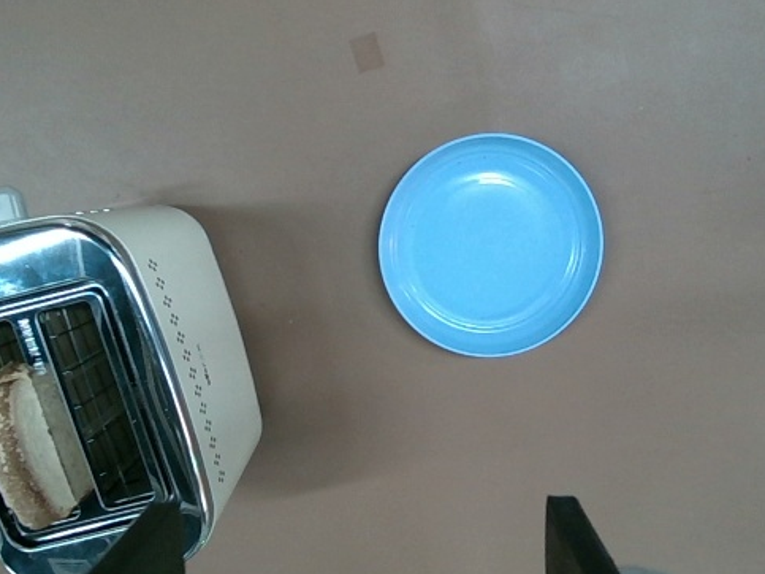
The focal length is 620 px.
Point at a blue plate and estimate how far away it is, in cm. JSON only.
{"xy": [491, 225], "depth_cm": 55.4}
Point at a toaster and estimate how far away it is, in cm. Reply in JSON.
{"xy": [108, 297], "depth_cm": 38.4}
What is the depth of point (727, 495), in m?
0.61
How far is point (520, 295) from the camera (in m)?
0.56
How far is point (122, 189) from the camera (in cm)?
55.1
